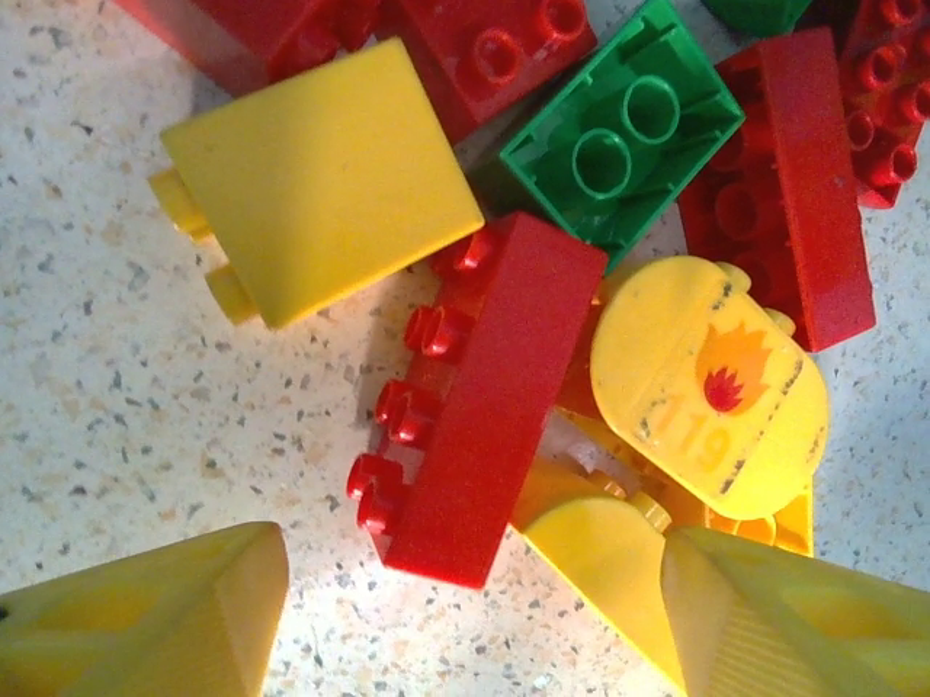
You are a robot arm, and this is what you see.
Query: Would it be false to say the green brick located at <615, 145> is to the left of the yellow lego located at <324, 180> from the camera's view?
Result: Yes.
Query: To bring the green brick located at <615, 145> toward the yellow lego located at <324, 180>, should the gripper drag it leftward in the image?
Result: Yes.
